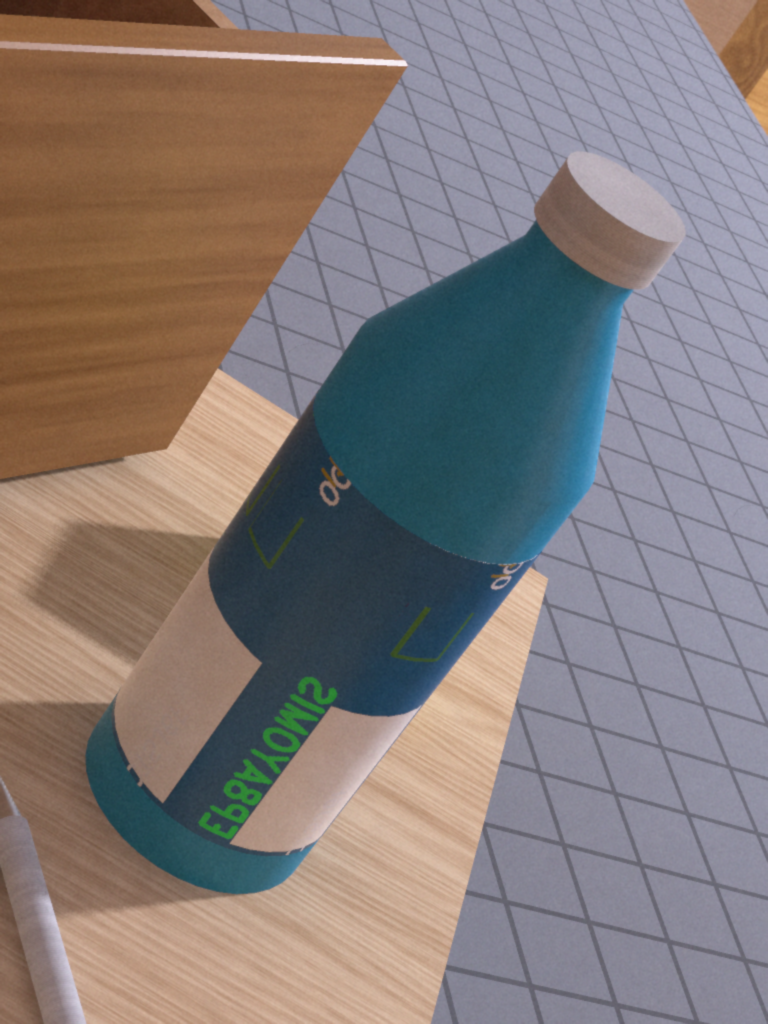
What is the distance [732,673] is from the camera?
74.8cm

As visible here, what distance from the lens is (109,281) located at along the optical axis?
556 millimetres

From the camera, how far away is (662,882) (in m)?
0.631

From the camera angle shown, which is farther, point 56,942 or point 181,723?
point 181,723

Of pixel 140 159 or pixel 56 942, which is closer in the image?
pixel 56 942

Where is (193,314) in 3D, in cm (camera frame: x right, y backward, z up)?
(-5.3, -59.9, 5.5)

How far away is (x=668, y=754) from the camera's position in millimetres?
686

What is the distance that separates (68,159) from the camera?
50.4 cm

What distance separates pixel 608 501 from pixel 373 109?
0.828 ft

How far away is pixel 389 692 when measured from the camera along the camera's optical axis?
49.3cm

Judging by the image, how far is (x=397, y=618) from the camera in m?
0.477

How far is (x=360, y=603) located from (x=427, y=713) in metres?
0.162

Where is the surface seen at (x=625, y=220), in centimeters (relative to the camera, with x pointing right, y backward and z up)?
(5.0, -44.2, 6.0)

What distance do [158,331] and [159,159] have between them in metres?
0.073

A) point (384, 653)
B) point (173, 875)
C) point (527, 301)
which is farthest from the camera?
point (173, 875)

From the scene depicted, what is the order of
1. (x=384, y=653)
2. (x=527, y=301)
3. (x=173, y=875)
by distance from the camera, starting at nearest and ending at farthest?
(x=527, y=301), (x=384, y=653), (x=173, y=875)

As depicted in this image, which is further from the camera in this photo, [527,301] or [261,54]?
[261,54]

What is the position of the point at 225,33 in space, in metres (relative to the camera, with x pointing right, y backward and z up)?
(-0.039, -0.526, 0.117)

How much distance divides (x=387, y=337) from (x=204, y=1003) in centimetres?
16.0

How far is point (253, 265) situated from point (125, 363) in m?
0.046

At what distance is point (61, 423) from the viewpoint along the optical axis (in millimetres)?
594

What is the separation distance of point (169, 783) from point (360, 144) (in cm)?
47.0

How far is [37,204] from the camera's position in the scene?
1.670ft
